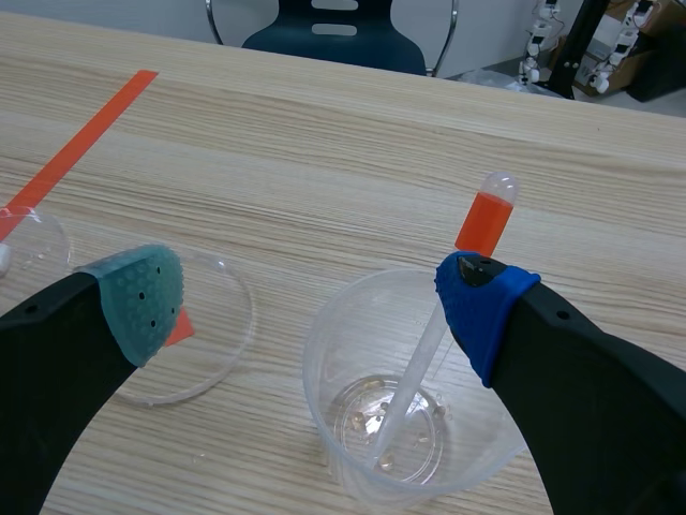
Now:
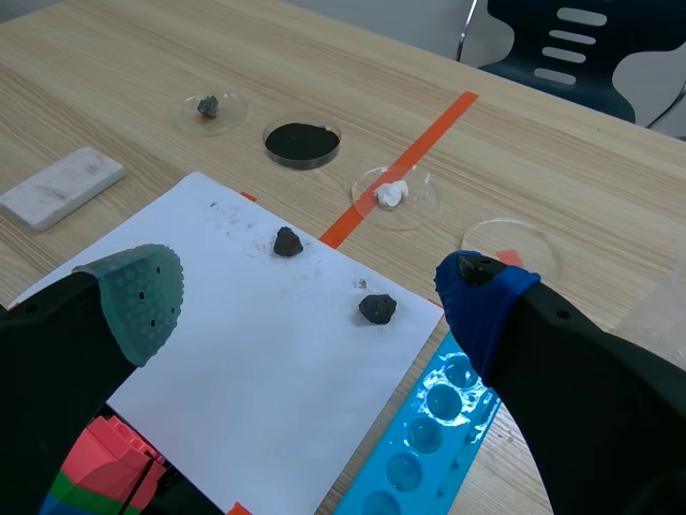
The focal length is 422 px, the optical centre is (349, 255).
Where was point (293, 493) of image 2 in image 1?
out of view
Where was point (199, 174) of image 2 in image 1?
out of view
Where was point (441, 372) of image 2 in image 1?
out of view
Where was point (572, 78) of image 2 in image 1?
[353, 28]
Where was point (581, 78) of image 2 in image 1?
[361, 26]
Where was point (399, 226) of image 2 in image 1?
out of view
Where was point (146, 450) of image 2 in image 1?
out of view
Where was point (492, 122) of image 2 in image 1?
[171, 108]
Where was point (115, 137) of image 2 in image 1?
out of view
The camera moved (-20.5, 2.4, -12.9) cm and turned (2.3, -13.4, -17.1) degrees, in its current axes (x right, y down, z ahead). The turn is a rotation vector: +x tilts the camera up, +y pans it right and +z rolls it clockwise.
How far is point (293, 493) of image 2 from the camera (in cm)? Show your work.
In image 1: out of view, so can't triangulate
Depth ≈ 27.3 cm
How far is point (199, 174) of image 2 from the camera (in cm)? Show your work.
In image 1: out of view, so can't triangulate
Depth ≈ 45.2 cm
